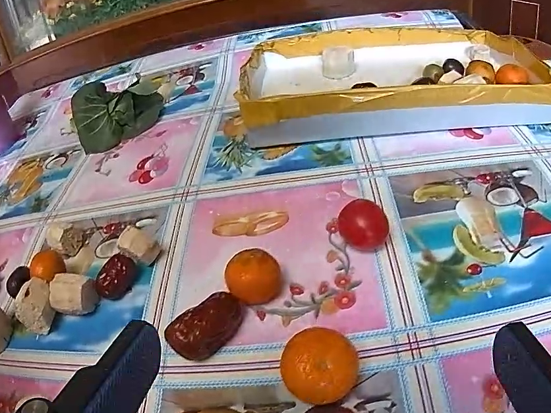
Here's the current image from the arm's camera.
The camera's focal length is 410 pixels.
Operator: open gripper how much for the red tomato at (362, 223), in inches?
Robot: around 1.3 in
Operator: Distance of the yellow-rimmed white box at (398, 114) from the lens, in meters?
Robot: around 0.327 m
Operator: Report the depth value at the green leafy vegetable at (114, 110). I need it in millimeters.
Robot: around 401 mm
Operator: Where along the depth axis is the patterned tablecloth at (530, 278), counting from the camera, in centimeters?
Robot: around 21.7 cm
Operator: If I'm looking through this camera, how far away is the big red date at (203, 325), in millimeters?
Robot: around 194 mm
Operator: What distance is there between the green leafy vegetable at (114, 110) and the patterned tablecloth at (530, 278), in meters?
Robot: around 0.430 m
